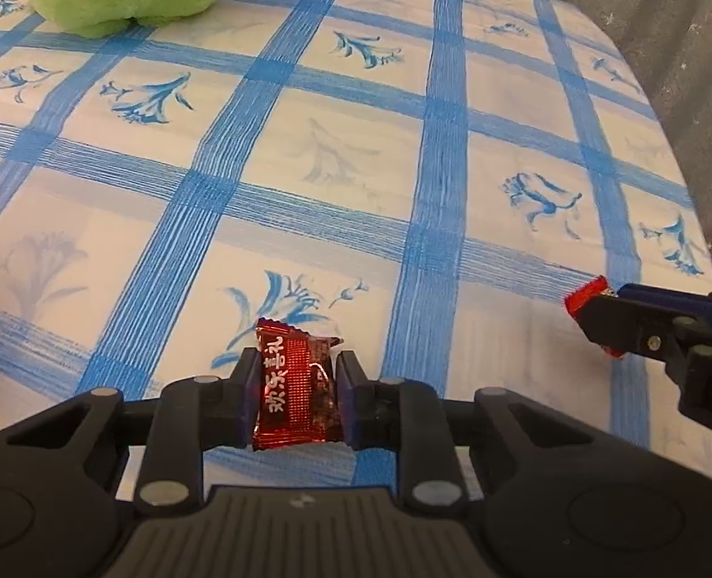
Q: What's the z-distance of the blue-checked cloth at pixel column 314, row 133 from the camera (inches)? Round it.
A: I'd say 10 inches.
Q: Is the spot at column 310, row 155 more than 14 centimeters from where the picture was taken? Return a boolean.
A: True
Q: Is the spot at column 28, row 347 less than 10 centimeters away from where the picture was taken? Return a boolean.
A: False
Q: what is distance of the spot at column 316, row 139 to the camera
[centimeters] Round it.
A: Maybe 25 centimeters.
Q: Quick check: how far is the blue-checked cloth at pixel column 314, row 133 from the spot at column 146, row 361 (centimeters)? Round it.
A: approx 16 centimeters
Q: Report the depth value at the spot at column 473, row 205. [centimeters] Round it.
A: It's 25 centimeters away.
